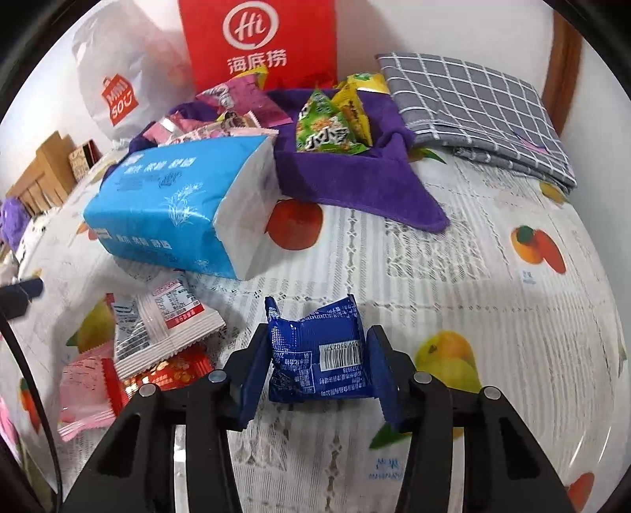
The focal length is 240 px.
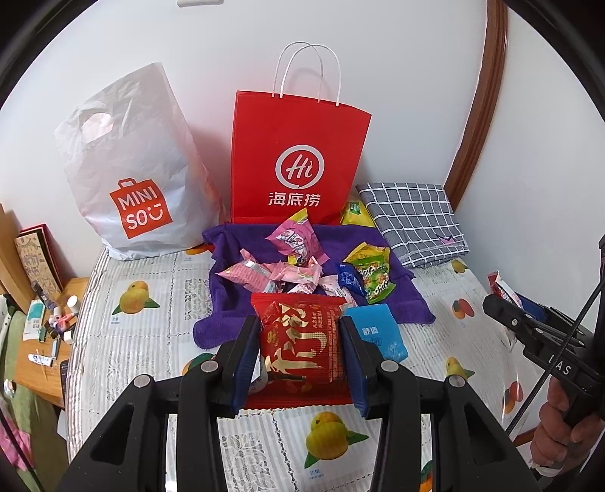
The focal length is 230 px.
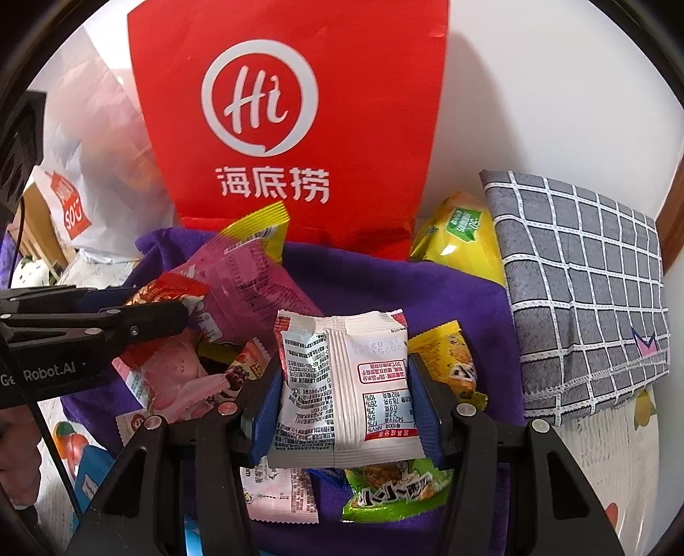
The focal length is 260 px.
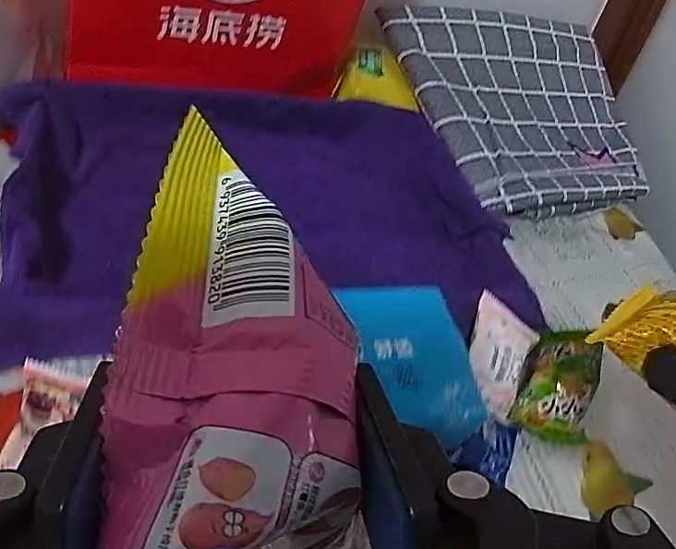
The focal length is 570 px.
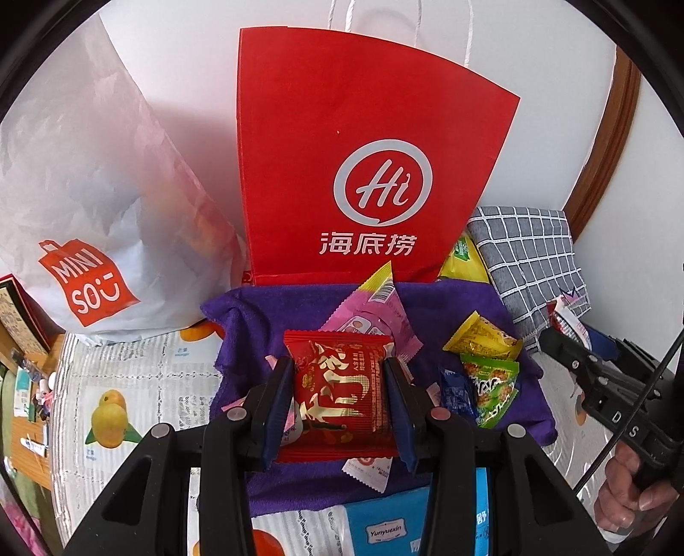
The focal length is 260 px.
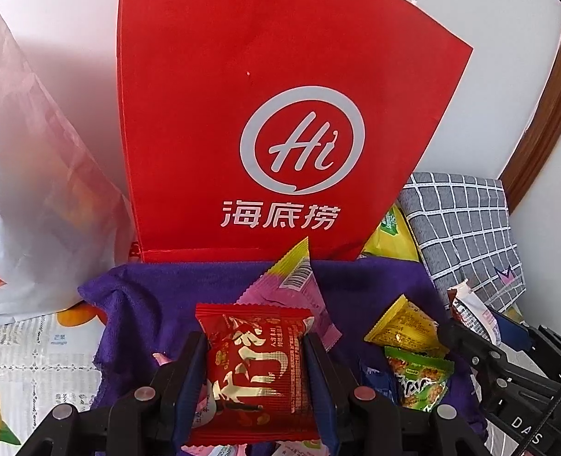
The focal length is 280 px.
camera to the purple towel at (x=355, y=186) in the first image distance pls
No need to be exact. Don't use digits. seventeen centimetres
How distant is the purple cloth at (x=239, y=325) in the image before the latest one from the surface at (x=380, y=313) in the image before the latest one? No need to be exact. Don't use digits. thirteen centimetres
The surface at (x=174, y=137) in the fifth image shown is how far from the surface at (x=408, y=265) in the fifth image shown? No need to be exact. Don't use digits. thirty-one centimetres
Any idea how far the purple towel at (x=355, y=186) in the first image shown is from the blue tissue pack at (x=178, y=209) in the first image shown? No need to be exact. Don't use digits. twelve centimetres
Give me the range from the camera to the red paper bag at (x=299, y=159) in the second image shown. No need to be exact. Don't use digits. thirty-six centimetres
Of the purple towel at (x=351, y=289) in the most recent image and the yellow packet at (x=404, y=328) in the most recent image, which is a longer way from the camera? the purple towel
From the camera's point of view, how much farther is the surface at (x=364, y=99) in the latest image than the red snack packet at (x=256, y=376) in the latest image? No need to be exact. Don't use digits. seven centimetres
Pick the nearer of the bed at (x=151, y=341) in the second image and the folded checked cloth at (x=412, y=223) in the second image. the bed
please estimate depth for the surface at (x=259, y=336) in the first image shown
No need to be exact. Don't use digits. ten centimetres
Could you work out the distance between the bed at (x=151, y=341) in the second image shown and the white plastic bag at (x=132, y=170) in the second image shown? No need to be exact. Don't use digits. twenty-four centimetres
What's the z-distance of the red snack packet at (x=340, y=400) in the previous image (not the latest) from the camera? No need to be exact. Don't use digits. ten centimetres
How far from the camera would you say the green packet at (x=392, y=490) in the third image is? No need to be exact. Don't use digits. ten centimetres
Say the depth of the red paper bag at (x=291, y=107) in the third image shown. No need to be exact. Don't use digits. thirteen centimetres
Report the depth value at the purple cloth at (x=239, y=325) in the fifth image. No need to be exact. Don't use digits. twenty-four centimetres
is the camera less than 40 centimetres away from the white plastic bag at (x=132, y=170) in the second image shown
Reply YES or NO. YES
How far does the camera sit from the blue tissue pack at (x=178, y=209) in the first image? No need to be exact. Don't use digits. eleven centimetres
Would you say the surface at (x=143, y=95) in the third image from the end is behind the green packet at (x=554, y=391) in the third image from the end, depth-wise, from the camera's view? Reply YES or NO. YES
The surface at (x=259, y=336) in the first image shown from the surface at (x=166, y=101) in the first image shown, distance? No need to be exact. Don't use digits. forty-three centimetres
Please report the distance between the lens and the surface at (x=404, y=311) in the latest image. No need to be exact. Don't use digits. twenty-seven centimetres
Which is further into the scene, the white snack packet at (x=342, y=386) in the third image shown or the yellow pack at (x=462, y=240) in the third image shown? the yellow pack
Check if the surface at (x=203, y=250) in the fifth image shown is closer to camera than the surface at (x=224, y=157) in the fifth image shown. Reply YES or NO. YES
